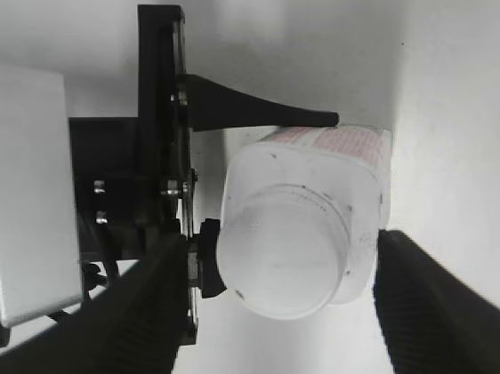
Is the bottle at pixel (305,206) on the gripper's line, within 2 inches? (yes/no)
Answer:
yes
